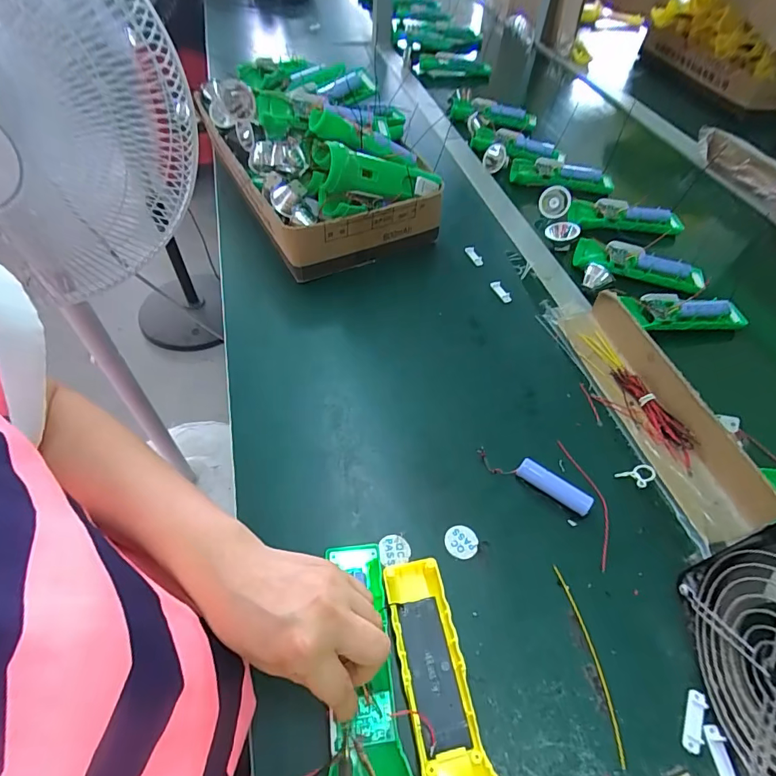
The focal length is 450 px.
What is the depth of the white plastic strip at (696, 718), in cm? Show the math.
Edges: (698, 691), (691, 754)
Real size ≈ 4.3 cm
Apparent size = sqrt((698 - 691)^2 + (754 - 691)^2) = 63 px
Depth = focal length * real size / apparent size = 450 * 4.3 / 63 = 30.7 cm
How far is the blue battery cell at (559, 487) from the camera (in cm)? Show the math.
Edges: (519, 465), (590, 509)
Real size ≈ 7.5 cm
Apparent size = sqrt((590 - 519)^2 + (509 - 465)^2) = 84 px
Depth = focal length * real size / apparent size = 450 * 7.5 / 84 = 40.2 cm
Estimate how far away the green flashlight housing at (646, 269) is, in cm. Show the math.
Edges: (574, 250), (704, 279)
Real size ≈ 17.8 cm
Apparent size = sqrt((704 - 574)^2 + (279 - 250)^2) = 133 px
Depth = focal length * real size / apparent size = 450 * 17.8 / 133 = 60.2 cm
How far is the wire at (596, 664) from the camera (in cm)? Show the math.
Edges: (559, 569), (626, 767)
Real size ≈ 15.3 cm
Apparent size = sqrt((626 - 559)^2 + (767 - 569)^2) = 209 px
Depth = focal length * real size / apparent size = 450 * 15.3 / 209 = 32.9 cm
